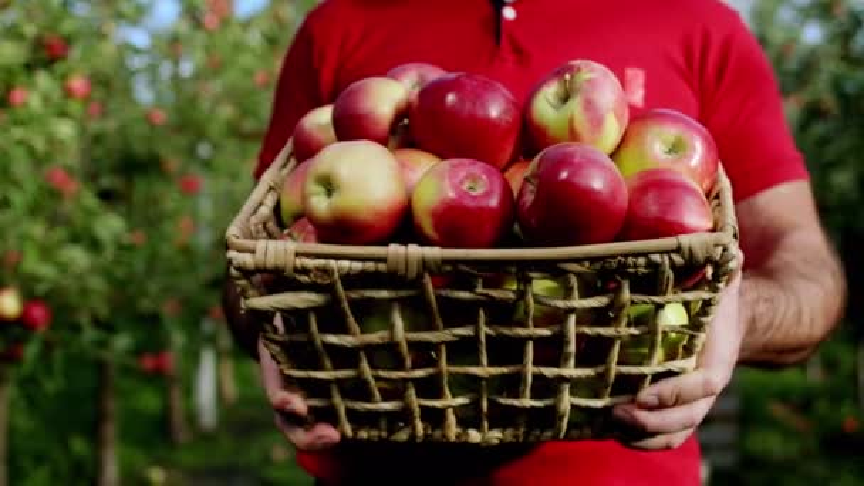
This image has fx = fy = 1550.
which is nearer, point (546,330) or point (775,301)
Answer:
Point (546,330)
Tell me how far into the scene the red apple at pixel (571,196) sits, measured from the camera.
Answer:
1.050m
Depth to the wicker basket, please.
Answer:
1.042m
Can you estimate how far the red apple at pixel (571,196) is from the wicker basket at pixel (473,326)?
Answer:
0.110m
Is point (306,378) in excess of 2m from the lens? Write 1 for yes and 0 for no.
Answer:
0
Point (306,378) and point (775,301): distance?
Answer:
0.422m
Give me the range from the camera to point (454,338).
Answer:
1.037m
